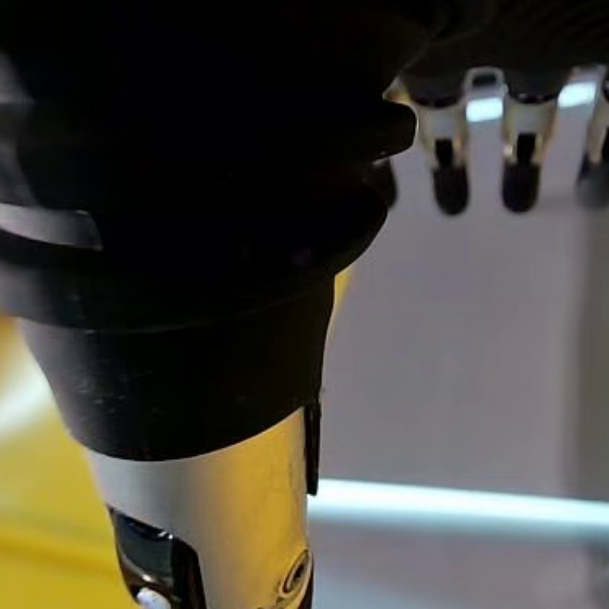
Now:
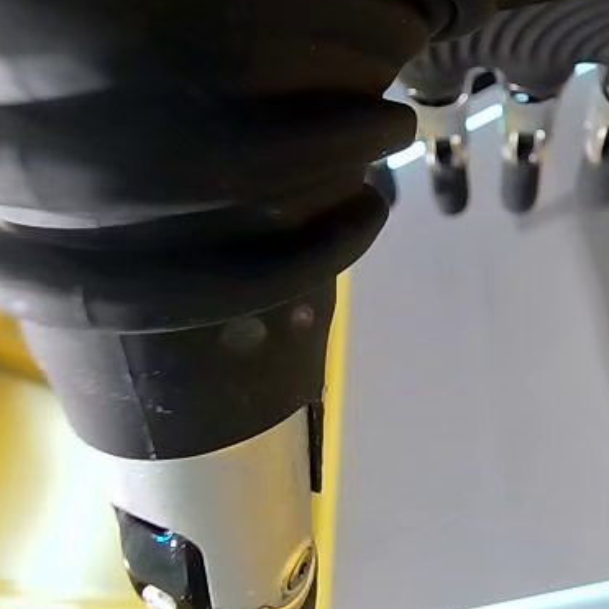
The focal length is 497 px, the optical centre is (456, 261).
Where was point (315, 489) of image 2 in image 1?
on the gripper
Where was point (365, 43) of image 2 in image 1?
on the gripper
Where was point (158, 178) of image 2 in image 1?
on the gripper
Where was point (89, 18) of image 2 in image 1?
on the gripper
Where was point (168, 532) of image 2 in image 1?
on the gripper
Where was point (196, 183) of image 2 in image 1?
on the gripper
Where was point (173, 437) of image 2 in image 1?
on the gripper
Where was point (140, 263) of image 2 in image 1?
on the gripper
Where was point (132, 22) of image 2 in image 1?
on the gripper
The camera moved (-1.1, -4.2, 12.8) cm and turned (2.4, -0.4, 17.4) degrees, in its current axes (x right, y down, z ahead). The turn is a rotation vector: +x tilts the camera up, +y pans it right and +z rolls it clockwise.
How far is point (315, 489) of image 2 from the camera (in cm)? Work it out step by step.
Same point in image 1: it moves with the camera, so can't triangulate
Depth: about 10.0 cm
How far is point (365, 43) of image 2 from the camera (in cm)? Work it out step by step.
Same point in image 1: it moves with the camera, so can't triangulate
Depth: about 5.9 cm
